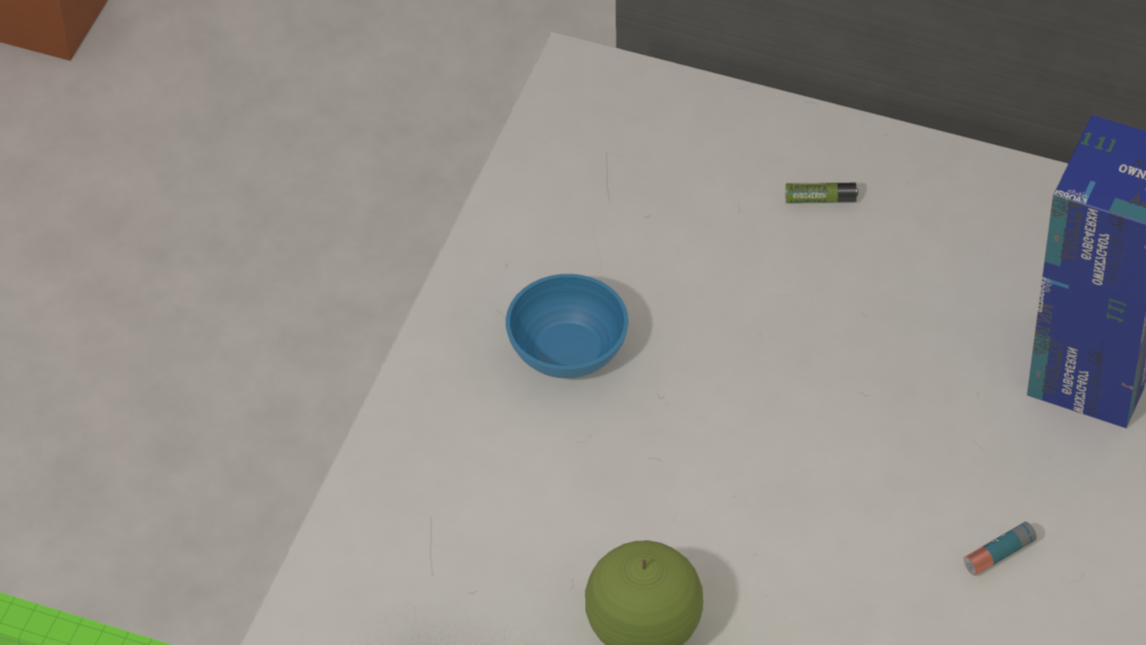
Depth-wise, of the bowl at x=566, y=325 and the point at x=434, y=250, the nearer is the bowl at x=566, y=325.
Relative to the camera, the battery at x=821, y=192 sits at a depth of 2.56 m.
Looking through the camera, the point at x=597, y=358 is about 2.45 m away.
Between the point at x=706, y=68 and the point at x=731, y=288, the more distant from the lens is the point at x=706, y=68.
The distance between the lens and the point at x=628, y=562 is 2.30 m.
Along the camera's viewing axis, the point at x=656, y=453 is 2.44 m out.
